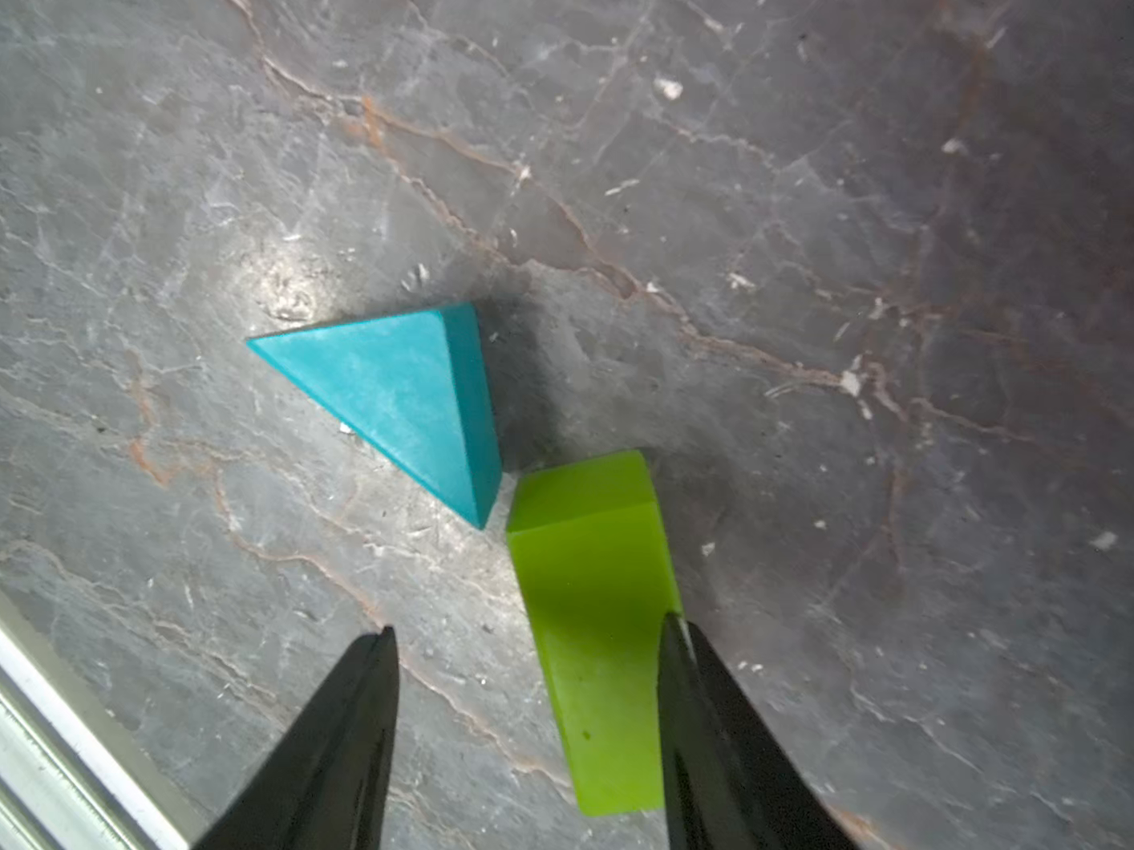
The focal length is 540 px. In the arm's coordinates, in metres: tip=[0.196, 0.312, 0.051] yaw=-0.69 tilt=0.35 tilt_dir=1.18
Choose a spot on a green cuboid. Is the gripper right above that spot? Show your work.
Green cuboid: at (593, 623)
Going straight down, the gripper lands at: (543, 646)
Offset right in the picture ≈ 0.010 m
Offset up in the picture ≈ 0.005 m
Picture right, in the arm's axes = (cos(yaw), sin(yaw)) = (cos(-0.69), sin(-0.69)) = (0.771, -0.637)
Picture up, in the arm's axes = (-sin(yaw), cos(yaw)) = (0.637, 0.771)
Move = offset right * picture right + offset up * picture up = 0.010 * (0.771, -0.637) + 0.005 * (0.637, 0.771) = (0.011, -0.003) m
Target = tip + move = (0.196, 0.312) + (0.011, -0.003) = (0.207, 0.309) m
Length of the move = sqrt(0.011^2 + (-0.003)^2) = 0.011 m
Lined up (within 0.02 m)? 0.011 < 0.02, so yes
